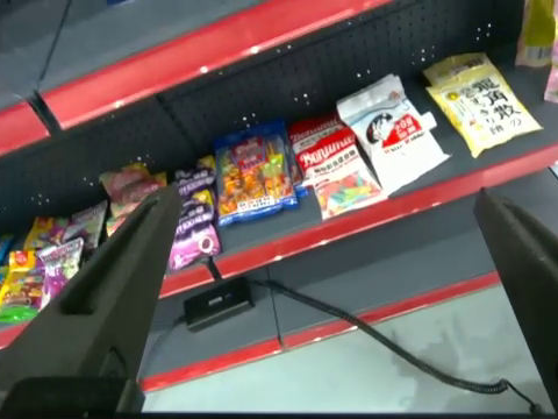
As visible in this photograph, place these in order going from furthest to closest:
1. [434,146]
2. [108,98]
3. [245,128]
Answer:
1. [245,128]
2. [434,146]
3. [108,98]

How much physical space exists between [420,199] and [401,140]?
0.118 metres

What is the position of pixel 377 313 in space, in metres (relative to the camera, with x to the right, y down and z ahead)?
(0.264, 0.280, 1.007)

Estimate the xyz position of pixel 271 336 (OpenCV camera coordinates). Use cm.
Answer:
(-1.9, 34.8, 103.8)

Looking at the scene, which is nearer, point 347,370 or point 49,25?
point 49,25

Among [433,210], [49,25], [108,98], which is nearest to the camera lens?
[108,98]

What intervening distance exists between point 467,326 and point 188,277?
2.465ft

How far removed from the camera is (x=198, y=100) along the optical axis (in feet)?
2.653

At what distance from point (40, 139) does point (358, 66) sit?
0.608m

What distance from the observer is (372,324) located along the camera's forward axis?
104.3 centimetres

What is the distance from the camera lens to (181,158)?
91.9 cm

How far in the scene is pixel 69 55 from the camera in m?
0.463

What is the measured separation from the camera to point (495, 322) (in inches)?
38.84

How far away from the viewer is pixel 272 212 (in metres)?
0.747

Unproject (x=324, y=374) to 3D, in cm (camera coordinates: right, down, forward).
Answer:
(12.7, 45.3, 103.6)

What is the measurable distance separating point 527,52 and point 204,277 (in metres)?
0.788

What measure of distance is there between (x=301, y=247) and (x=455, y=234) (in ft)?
1.744

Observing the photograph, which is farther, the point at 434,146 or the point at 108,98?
the point at 434,146

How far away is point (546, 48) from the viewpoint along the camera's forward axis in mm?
724

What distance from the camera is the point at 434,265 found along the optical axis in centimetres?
100.0

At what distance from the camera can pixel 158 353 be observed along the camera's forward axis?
1114 mm

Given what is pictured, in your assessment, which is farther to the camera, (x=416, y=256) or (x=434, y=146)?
(x=416, y=256)

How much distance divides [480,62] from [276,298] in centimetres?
77.2
